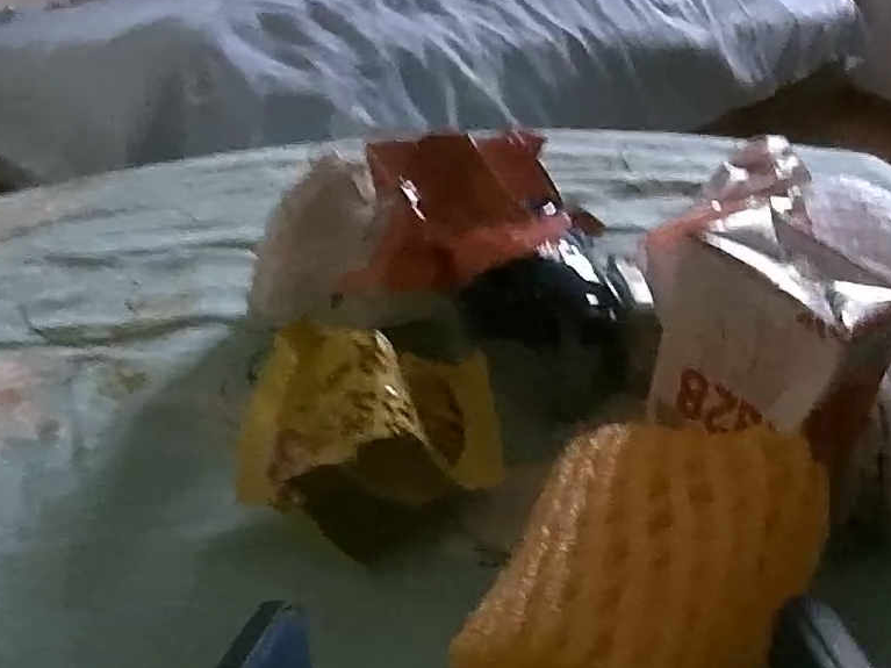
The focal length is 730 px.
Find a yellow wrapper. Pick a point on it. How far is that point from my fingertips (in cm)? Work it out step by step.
Where the fingertips would meet: pixel (541, 598), depth ≈ 13.1 cm
Yellow wrapper: pixel (407, 426), depth ≈ 18.2 cm
Forward = object depth - fingertip depth = 18.2 - 13.1 = 5.1 cm
Right of the fingertips ≈ -3.4 cm
Down from the fingertips ≈ -3.0 cm
Total distance = sqrt(forward^2 + right^2 + down^2) = sqrt(5.1^2 + (-3.4)^2 + (-3.0)^2) = 6.8 cm
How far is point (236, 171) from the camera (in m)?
0.407
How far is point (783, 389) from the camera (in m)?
0.168
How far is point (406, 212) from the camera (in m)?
0.245
